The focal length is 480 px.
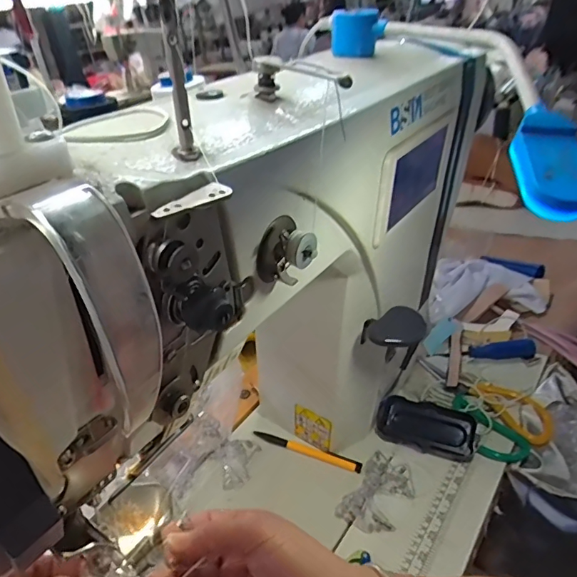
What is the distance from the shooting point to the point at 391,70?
1.325ft

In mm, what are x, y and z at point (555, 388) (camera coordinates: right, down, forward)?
(336, 127, 613)

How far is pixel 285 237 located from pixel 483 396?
449 millimetres

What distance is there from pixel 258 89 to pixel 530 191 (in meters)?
0.165

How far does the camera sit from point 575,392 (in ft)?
2.093

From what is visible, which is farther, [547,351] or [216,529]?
[547,351]

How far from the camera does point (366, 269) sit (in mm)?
412

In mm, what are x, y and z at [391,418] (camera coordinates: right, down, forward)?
(126, 159, 585)

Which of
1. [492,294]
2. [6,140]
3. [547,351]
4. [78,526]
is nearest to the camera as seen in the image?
[6,140]

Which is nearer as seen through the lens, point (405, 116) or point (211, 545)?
point (211, 545)

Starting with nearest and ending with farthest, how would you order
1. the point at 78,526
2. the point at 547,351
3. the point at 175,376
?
the point at 175,376
the point at 78,526
the point at 547,351

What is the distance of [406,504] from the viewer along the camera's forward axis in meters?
0.508

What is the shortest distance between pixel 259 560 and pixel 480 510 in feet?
1.032

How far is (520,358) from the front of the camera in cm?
67.2

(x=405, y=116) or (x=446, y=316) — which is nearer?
(x=405, y=116)

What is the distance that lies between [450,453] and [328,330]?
0.725 ft

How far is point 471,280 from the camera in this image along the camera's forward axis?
30.81 inches

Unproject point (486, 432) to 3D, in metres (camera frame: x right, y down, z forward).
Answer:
(0.238, 0.174, 0.579)

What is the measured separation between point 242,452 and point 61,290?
421mm

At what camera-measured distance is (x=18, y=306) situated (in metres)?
0.168

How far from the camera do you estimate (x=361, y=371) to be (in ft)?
1.724

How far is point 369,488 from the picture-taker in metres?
0.527

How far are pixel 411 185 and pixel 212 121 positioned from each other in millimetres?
211
